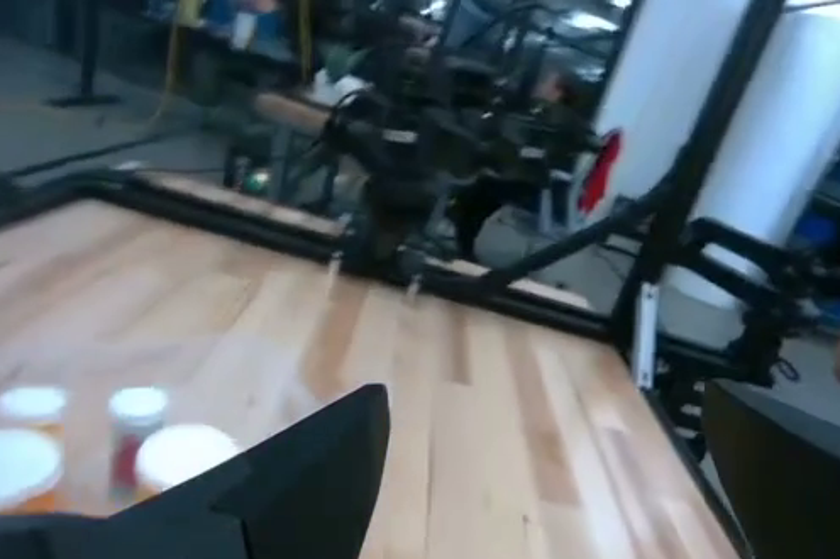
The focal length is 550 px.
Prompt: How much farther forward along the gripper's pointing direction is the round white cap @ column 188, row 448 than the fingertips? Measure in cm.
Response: 13.7 centimeters

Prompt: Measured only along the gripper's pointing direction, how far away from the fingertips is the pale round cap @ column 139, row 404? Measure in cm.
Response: 16.4 centimeters

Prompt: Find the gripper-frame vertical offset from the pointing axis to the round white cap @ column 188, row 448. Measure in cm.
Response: 10.3 centimeters down

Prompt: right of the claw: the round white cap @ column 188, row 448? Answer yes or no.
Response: No

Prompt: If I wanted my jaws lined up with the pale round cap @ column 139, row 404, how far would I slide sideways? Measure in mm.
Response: 203 millimeters left

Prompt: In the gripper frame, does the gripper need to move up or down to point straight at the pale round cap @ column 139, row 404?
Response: Down

